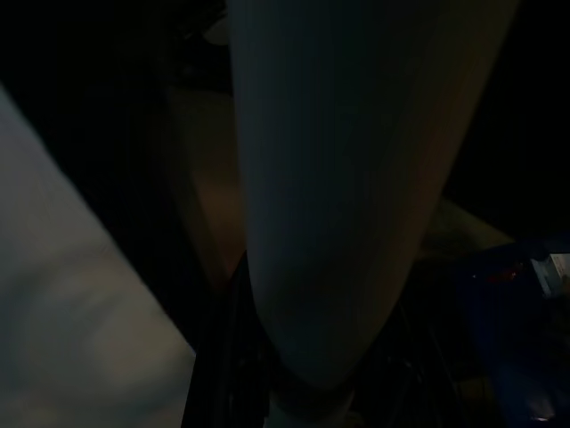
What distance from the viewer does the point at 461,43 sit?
3.5 cm

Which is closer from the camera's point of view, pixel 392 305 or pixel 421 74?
pixel 421 74

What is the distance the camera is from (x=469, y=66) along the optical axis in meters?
0.037

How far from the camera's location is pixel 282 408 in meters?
0.077

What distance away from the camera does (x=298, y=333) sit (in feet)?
0.205

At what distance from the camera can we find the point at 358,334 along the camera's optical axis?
0.206 feet

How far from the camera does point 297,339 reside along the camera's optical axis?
0.064m

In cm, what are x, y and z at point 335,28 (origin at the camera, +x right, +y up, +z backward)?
(0.4, 1.7, -3.4)

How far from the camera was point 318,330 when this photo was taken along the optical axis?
0.199ft

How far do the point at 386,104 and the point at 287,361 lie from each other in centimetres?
5.2

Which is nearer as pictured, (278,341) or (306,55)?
(306,55)

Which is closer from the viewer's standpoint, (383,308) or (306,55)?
(306,55)

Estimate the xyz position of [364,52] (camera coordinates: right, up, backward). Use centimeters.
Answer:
(0.7, 1.5, -3.4)

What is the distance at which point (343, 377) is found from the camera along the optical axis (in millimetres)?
72

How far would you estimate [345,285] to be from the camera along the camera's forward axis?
0.177ft

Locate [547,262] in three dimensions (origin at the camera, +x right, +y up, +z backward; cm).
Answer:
(40.6, -8.0, -56.7)

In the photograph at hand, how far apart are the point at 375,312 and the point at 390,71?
0.040 meters

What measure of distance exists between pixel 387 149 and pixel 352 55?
0.43 inches

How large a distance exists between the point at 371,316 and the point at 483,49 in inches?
1.65
